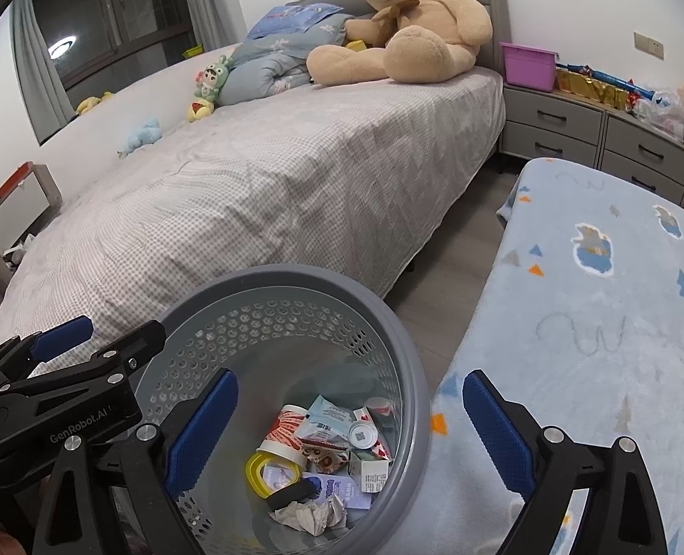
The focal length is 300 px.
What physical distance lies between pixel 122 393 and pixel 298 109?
71.1 centimetres

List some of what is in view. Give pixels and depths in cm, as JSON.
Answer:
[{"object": "bin", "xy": [399, 353], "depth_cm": 17.7}]

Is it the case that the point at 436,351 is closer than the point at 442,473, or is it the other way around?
the point at 442,473

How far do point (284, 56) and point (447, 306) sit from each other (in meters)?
1.260

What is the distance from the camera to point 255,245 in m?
0.381

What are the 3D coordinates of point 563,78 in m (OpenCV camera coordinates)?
(0.977, -0.916, 0.822)

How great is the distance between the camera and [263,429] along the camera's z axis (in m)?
0.381

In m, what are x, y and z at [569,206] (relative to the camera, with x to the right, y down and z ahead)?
(0.291, -0.097, 0.293)

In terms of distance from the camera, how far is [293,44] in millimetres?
1044

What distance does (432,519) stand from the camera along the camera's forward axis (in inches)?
4.81

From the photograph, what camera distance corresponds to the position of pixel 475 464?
0.140m

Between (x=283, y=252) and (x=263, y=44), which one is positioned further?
(x=263, y=44)

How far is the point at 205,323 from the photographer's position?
11.04 inches

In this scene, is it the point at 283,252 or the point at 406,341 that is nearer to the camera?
the point at 406,341

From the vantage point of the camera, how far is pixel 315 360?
33.8 cm

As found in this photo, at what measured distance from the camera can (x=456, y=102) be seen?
0.682m

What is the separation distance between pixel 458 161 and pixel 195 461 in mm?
891

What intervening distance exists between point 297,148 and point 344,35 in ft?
3.907
